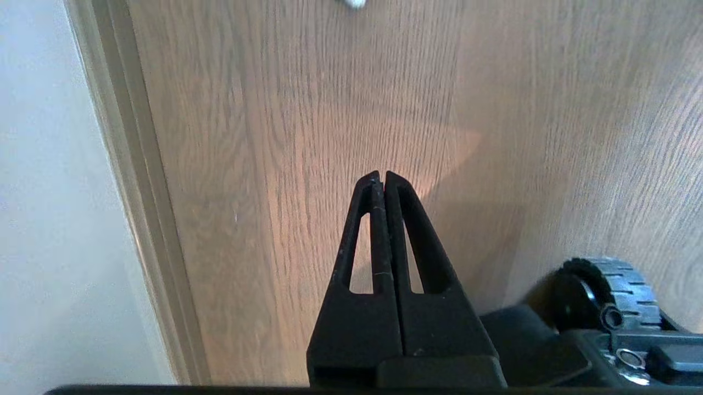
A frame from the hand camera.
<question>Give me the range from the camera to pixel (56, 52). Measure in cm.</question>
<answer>31.1 cm.</answer>
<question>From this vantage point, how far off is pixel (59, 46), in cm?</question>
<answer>31.3 cm.</answer>
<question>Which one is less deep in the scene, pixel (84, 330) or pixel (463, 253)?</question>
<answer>Pixel (84, 330).</answer>
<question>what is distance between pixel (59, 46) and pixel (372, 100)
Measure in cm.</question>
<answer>30.7 cm.</answer>
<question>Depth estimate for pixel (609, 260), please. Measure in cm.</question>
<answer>47.2 cm.</answer>
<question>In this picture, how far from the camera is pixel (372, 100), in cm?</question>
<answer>43.5 cm.</answer>
